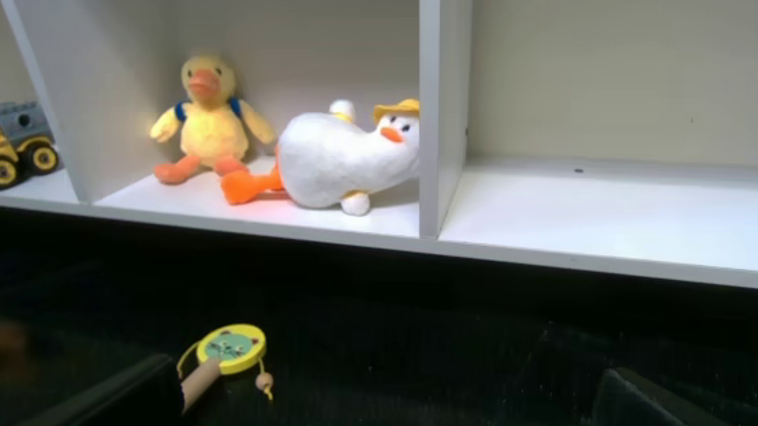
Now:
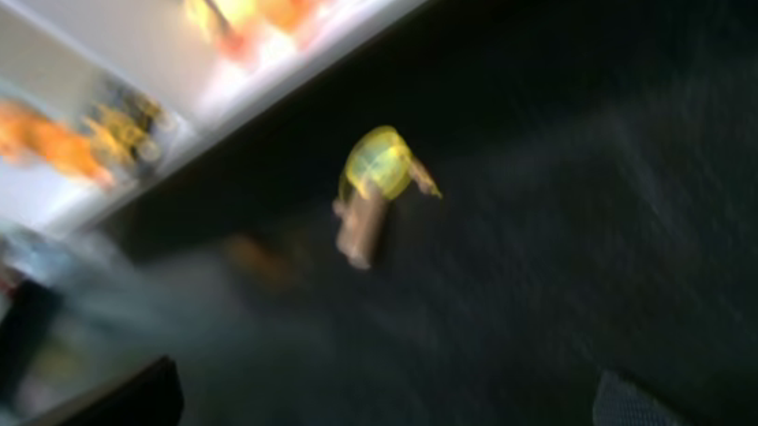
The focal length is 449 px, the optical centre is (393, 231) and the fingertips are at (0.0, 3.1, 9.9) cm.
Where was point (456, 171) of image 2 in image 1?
[295, 388]
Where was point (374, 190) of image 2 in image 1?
[214, 365]
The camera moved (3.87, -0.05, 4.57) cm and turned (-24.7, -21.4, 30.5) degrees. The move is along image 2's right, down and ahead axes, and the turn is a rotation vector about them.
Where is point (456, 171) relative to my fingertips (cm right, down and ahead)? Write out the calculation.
Same point in image 1: (295, 388)
Lens distortion: small
With the camera's turn undone = (295, 388) rotated by (24.7, 21.4, -30.5) degrees = (499, 178)
Disparity in x = 499 - 456 = 43 px
Pixels from centre = 499 - 393 = 106 px
Depth = (focal length * move right - pixels from centre * move ahead) / disparity = (449 * 3.87 - 106 * 4.57) / 43 = (1737.63 - 484.42) / 43 = 1253.21 / 43 = 29.1 cm
Right of the camera = (x - centre x) * depth / focal length = (456 - 393) * 29.1 / 449 = 4.1 cm
Down from the camera = (y - centre y) * depth / focal length = (171 - 231) * 29.1 / 449 = -3.9 cm
Offset = (right, down, depth) - fingertips = (4.1, -3.9, 29.1) - (0.0, 3.1, 9.9) = (4.1, -7.0, 19.2) cm
Between the fingers? no
